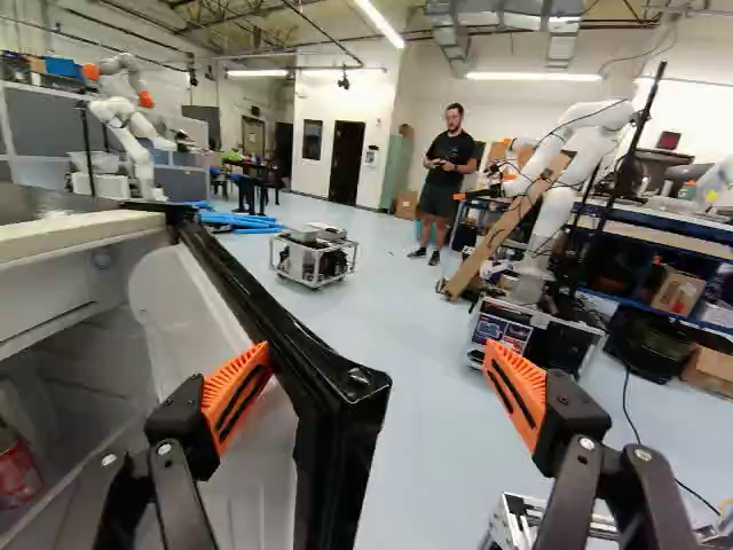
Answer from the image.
excess range of pixel (140, 89) relative to pixel (583, 356) (m): 1.44
d(pixel (594, 484), pixel (627, 473)) (m): 0.02
estimated depth of pixel (641, 272) (m): 1.84
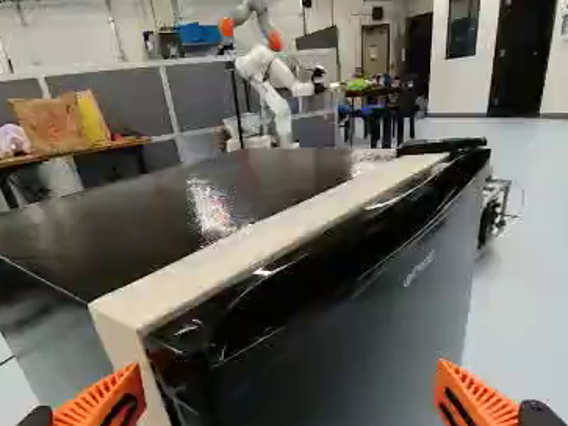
excess range of pixel (32, 151) relative to pixel (512, 262) (m): 0.39
d(pixel (531, 194), pixel (537, 69)) (m): 4.83
estimated depth of pixel (531, 194) (m): 2.86
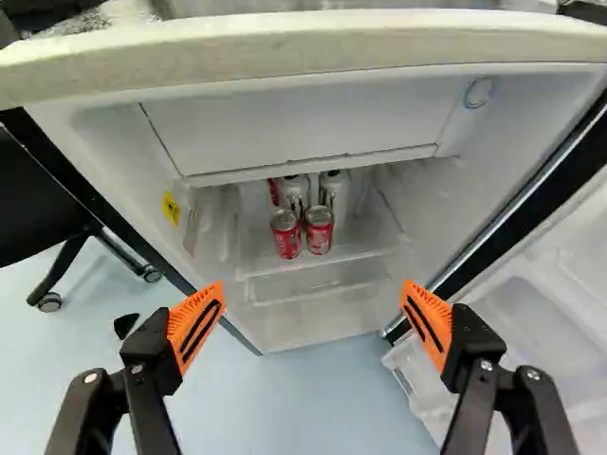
excess range of pixel (461, 208) relative to pixel (155, 157) (m): 0.13
d(pixel (276, 111), pixel (105, 279)) (m): 1.12
estimated depth of pixel (522, 227) (m): 0.27
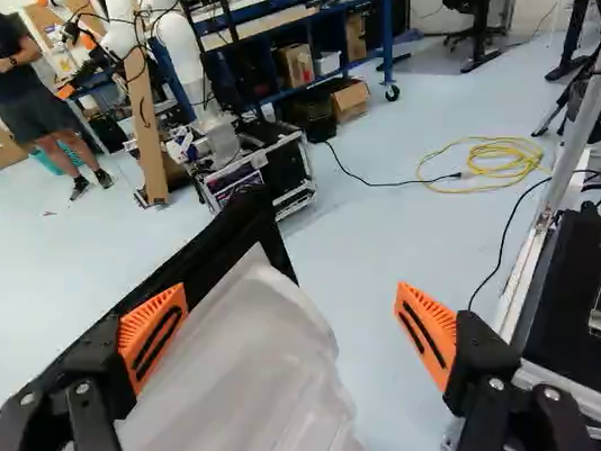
excess range of pixel (23, 3) relative to pixel (393, 142) (m): 2.11
d(pixel (511, 48), pixel (393, 142)) (m): 2.32
estimated depth of pixel (511, 48) (m): 2.99
